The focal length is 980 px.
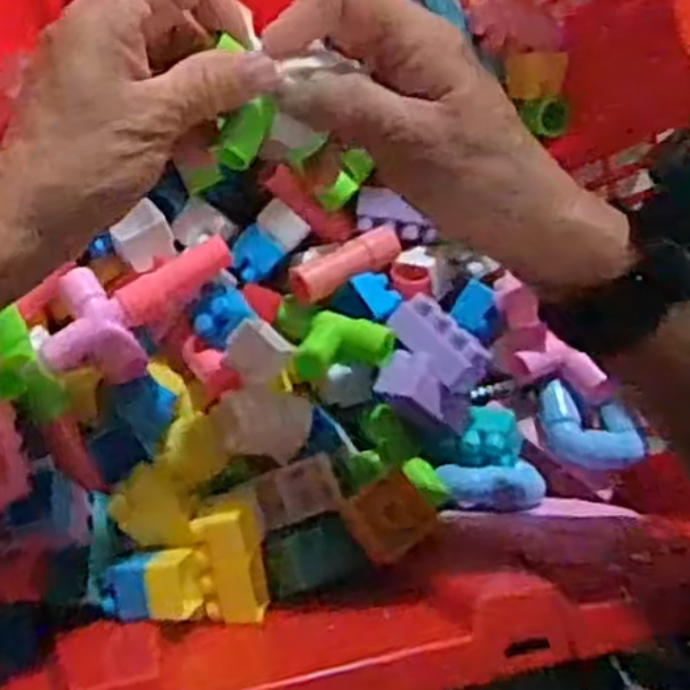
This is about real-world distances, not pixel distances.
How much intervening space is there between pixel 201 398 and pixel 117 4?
0.661 ft

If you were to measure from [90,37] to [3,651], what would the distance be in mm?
254

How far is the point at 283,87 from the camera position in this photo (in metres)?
0.35

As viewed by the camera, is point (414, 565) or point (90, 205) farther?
point (414, 565)

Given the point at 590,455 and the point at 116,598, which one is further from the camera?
the point at 590,455

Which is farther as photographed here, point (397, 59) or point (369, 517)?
point (369, 517)

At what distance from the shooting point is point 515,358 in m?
0.49

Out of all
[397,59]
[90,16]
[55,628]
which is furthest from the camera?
[55,628]

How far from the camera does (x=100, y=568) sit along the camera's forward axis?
0.42 meters

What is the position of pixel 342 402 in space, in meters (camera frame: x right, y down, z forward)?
(-0.002, 0.027, 0.470)

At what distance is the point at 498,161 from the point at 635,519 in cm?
19.2

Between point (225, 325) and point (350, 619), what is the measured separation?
137mm

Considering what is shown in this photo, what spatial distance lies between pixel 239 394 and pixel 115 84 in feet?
0.57

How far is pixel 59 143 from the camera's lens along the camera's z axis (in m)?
0.30

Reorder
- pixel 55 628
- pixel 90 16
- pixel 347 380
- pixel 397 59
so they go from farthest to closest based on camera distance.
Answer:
pixel 347 380 → pixel 55 628 → pixel 397 59 → pixel 90 16

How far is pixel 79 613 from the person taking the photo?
41.3 centimetres

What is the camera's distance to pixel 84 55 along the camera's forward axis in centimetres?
30.6

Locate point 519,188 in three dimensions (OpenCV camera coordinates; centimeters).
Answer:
(6.0, -5.4, 34.6)

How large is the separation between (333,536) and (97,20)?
25.1cm

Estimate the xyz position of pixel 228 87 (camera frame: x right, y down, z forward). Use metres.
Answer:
(-0.040, -0.090, 0.335)

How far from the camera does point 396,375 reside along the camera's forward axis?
463 mm

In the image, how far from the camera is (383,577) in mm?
444

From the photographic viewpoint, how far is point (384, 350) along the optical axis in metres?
0.47
